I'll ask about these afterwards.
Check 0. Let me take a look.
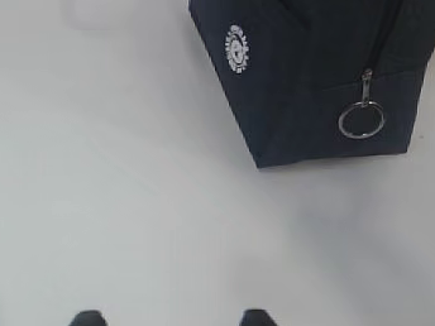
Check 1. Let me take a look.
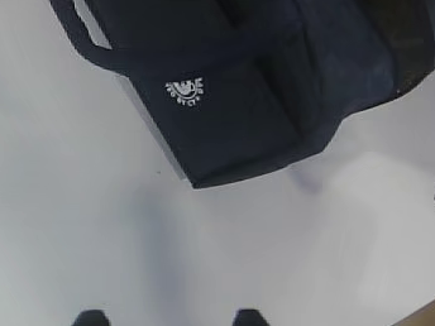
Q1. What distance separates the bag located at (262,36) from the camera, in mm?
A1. 333 millimetres

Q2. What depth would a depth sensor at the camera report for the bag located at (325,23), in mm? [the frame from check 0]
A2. 353 millimetres

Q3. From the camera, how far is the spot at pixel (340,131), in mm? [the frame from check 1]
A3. 524 millimetres

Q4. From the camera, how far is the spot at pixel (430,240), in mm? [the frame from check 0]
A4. 406 millimetres

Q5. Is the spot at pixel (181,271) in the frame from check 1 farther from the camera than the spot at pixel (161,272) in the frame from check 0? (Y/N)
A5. Y

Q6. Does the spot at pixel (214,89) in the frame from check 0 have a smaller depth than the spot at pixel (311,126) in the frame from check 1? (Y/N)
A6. N

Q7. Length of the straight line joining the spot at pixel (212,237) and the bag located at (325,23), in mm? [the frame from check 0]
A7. 142 millimetres

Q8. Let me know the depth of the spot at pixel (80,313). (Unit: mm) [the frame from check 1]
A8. 428 millimetres

